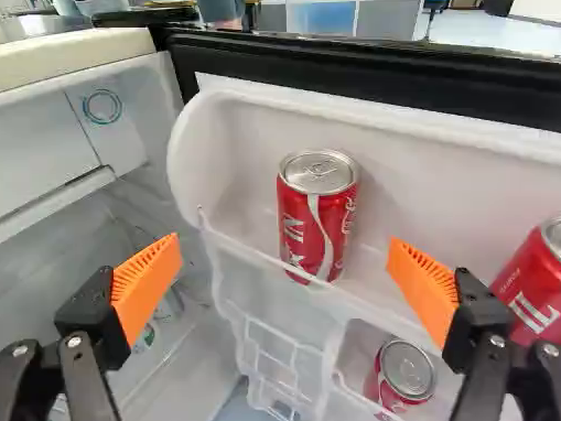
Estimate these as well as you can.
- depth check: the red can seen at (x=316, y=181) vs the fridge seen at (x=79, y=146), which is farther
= fridge
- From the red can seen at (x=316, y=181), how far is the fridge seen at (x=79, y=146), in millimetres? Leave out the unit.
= 277
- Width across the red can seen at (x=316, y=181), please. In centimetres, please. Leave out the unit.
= 5
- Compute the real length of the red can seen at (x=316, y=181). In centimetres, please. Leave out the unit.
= 10
